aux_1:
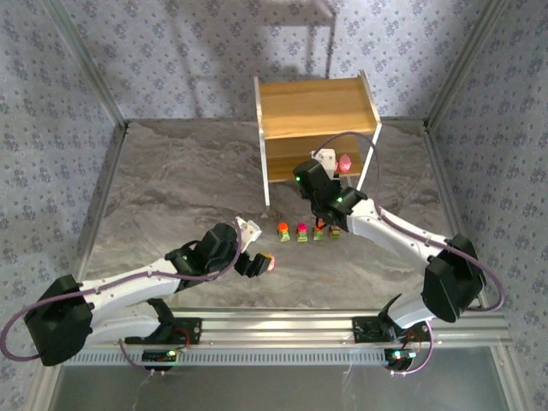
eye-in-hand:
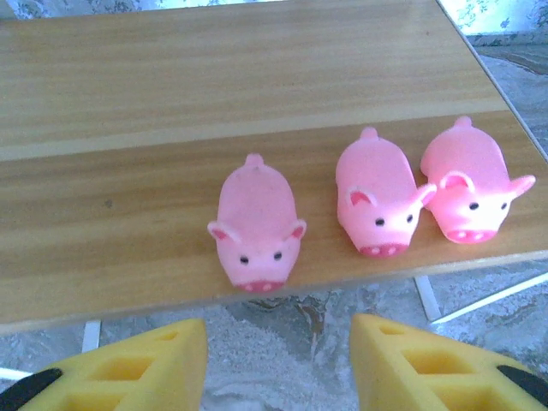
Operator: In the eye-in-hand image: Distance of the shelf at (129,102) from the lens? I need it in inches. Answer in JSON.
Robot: {"value_in": 7.0}
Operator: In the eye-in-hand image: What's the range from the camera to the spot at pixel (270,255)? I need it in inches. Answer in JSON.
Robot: {"value_in": 4.4}
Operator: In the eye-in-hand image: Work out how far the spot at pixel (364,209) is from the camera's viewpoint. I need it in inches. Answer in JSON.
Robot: {"value_in": 4.7}
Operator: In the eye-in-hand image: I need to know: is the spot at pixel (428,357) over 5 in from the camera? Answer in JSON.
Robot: {"value": false}
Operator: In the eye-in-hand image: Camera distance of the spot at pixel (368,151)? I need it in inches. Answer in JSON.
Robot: {"value_in": 5.2}
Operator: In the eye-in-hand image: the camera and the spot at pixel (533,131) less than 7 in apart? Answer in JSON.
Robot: {"value": false}
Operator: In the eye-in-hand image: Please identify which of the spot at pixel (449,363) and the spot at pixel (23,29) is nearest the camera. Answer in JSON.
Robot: {"value": "spot at pixel (449,363)"}
